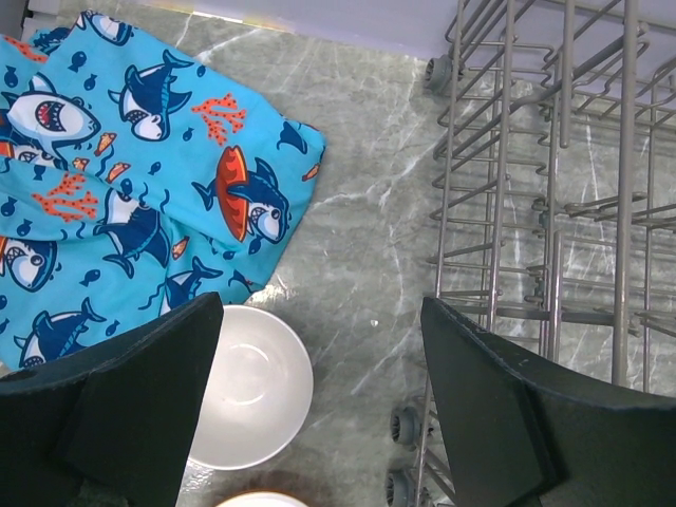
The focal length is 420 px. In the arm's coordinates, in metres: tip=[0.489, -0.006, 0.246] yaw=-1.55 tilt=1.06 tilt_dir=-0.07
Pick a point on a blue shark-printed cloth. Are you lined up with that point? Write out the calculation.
Blue shark-printed cloth: pixel (155, 184)
Where the gripper would land if lowered vertically: (289, 318)
Error right in the image ≈ -0.108 m
Error up in the image ≈ 0.098 m
Image right, in the arm's axes = (cos(yaw), sin(yaw)) = (cos(-1.55), sin(-1.55)) = (0.021, -1.000)
Image up, in the arm's axes = (-sin(yaw), cos(yaw)) = (1.000, 0.021)
Move = error right × image right + error up × image up = -0.108 × (0.021, -1.000) + 0.098 × (1.000, 0.021) = (0.096, 0.110) m
New position = tip + move = (0.489, -0.006) + (0.096, 0.110) = (0.585, 0.104) m
Length of the move = √(0.096² + 0.110²) = 0.146 m
Lined up (within 0.02 m)? 0.146 ≥ 0.02, so no
